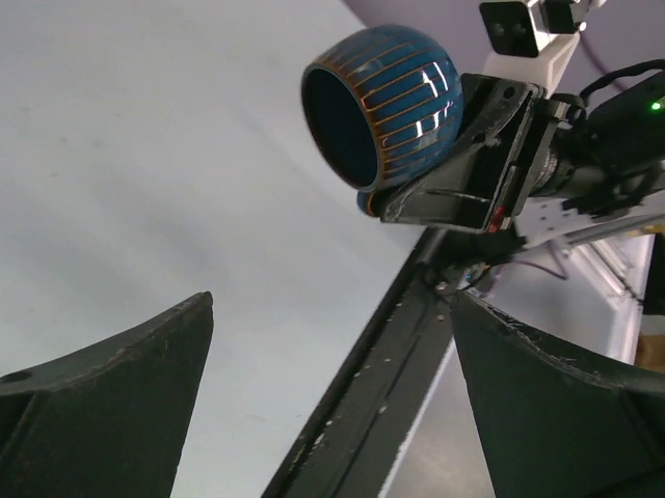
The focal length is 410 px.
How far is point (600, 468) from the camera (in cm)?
6.7
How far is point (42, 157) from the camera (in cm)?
45.9
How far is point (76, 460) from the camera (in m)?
0.071
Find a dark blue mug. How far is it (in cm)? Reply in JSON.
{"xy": [381, 93], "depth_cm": 18.9}
